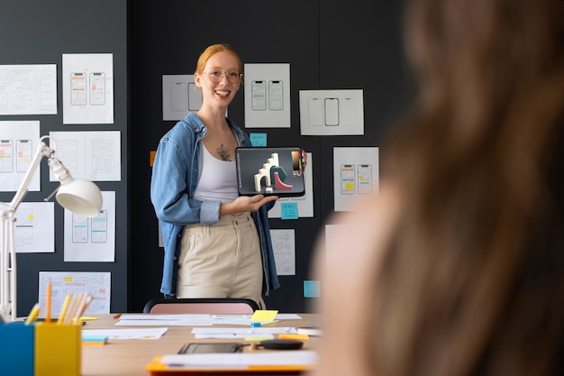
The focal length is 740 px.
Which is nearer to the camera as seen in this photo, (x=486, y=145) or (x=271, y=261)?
(x=486, y=145)

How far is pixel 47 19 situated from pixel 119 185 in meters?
1.11

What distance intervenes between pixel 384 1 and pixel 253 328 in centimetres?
333

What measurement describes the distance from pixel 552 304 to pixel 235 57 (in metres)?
3.27

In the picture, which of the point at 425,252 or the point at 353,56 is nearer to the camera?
the point at 425,252

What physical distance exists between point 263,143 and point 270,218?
0.49 m

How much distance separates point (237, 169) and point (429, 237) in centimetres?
306

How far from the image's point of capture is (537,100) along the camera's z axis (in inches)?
16.8

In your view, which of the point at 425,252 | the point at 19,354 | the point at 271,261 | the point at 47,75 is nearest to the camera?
the point at 425,252

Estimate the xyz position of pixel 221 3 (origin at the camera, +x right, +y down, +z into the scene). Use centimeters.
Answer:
(-40, -123, 491)

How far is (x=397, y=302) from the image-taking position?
0.43 meters

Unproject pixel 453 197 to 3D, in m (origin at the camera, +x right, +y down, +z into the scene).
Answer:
(0.10, 0.01, 0.43)

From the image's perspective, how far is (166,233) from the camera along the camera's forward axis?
3582 mm

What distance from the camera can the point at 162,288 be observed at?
11.5 feet

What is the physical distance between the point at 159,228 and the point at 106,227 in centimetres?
42

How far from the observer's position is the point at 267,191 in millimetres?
3535

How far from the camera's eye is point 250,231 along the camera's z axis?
11.5 feet

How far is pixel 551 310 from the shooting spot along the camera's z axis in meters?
0.44

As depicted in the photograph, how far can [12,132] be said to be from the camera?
14.8ft

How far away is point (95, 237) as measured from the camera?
14.7ft

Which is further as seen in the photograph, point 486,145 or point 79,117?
point 79,117

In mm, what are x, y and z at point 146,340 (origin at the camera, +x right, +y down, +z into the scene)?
(-372, 417, 2023)

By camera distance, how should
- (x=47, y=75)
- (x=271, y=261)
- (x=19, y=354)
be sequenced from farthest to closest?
1. (x=47, y=75)
2. (x=271, y=261)
3. (x=19, y=354)
